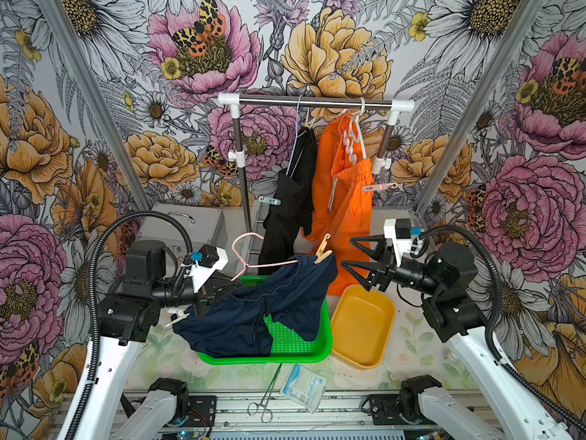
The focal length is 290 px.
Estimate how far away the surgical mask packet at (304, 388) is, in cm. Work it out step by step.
Edge pixels: (285, 379), (322, 397)
Physical size ≈ 10.7 cm
Size in the image = sqrt((322 - 285)^2 + (397 - 379)^2) = 41 px
Distance from the camera = focal length * physical size / size in the image = 290 * 10.7 / 41 = 75.7 cm
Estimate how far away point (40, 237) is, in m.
0.697
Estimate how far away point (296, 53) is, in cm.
82.5
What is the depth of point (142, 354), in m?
0.844
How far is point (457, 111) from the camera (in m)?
0.955
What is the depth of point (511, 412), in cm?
41.8
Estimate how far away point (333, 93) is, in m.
0.911
